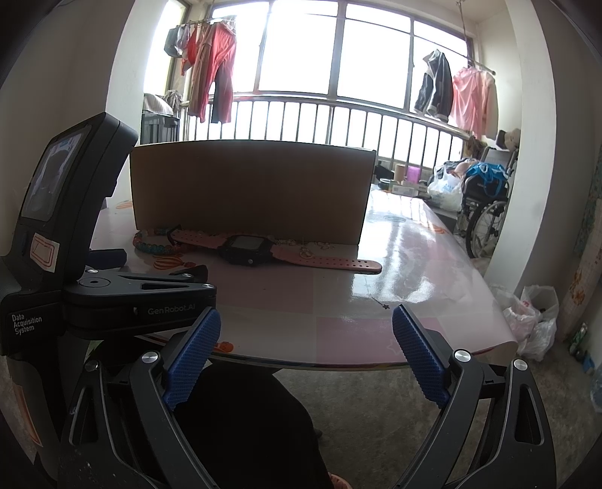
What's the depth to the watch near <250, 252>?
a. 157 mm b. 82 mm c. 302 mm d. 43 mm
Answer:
a
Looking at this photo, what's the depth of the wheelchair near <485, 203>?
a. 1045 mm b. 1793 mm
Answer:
a
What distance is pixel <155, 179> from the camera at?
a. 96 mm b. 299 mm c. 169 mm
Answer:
c
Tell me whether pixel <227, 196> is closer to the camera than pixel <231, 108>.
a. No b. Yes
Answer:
b
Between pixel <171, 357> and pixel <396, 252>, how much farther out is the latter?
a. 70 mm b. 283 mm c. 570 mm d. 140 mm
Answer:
d
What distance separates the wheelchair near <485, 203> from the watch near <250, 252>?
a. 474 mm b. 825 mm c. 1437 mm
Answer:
c
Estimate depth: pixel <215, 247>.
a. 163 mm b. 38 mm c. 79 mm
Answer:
a
